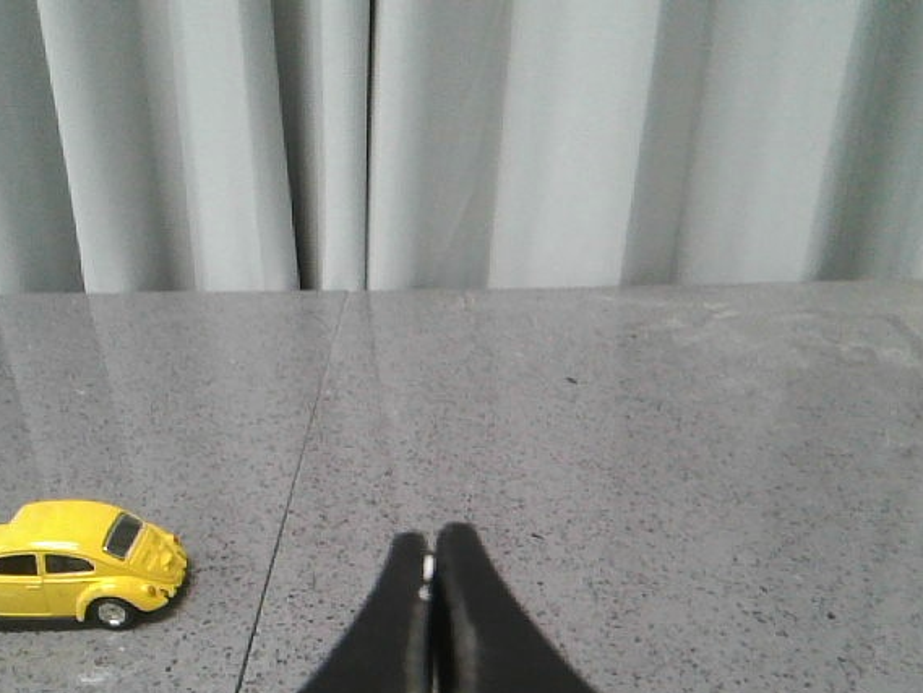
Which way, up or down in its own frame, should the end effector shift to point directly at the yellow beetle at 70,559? down
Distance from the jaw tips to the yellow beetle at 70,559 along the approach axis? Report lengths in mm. 178
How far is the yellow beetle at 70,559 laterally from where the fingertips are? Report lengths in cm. left by 14.8
